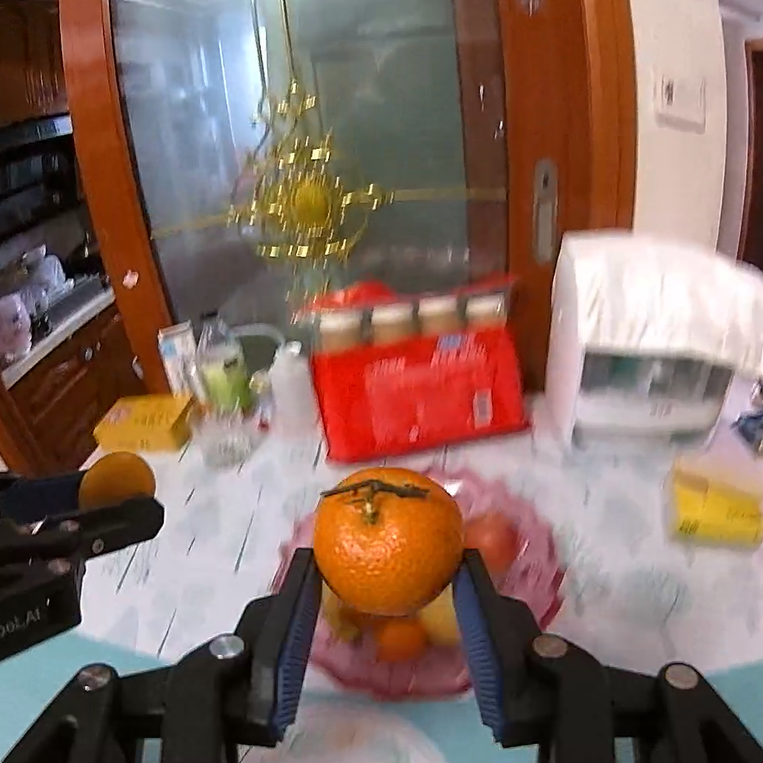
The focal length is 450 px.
Give me the width of the tangerine seen at column 386, row 528, please. (Unit: centimeters)
About 3.8 cm.
Give me the depth of the tangerine seen at column 386, row 528. (Unit: centimeters)
Around 10.5 cm.
